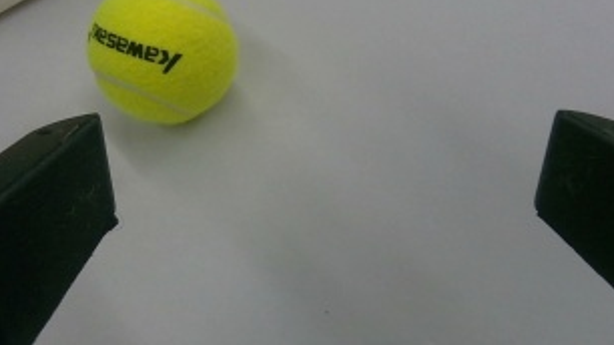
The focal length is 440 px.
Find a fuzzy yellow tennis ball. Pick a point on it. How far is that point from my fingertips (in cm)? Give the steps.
Where the fingertips would meet: at (326, 161), depth ≈ 11.2 cm
Fuzzy yellow tennis ball: at (161, 41), depth ≈ 17.5 cm
Forward = object depth - fingertip depth = 17.5 - 11.2 = 6.3 cm
Right of the fingertips ≈ -6.1 cm
Down from the fingertips ≈ -4.5 cm
Straight-line distance = √(forward² + right² + down²) = √(6.3² + (-6.1)² + (-4.5)²) = 9.9 cm
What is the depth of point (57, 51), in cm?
25.4
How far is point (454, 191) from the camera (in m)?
0.199
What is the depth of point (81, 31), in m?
0.264
